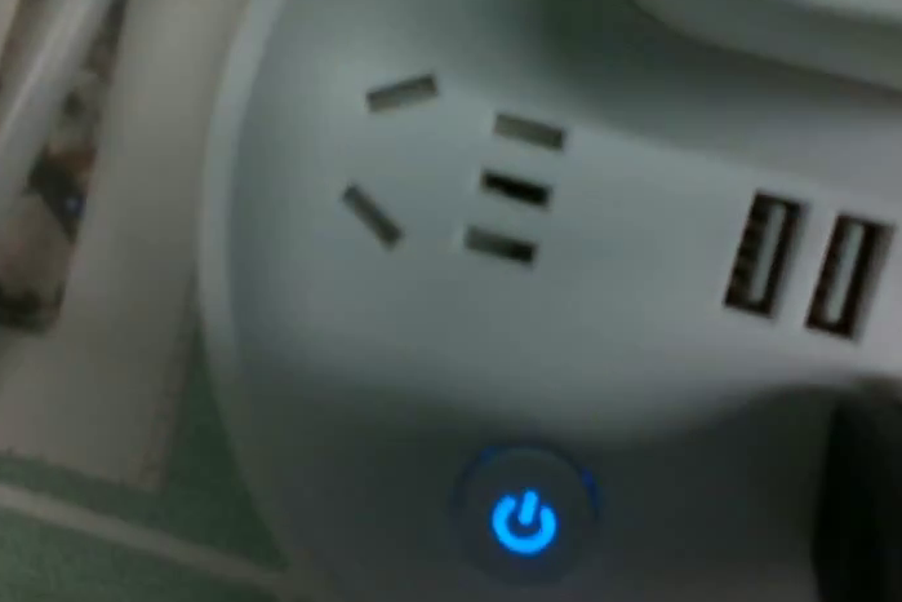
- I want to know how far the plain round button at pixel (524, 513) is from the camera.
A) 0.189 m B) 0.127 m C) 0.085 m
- B
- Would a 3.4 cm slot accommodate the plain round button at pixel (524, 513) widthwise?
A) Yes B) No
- A
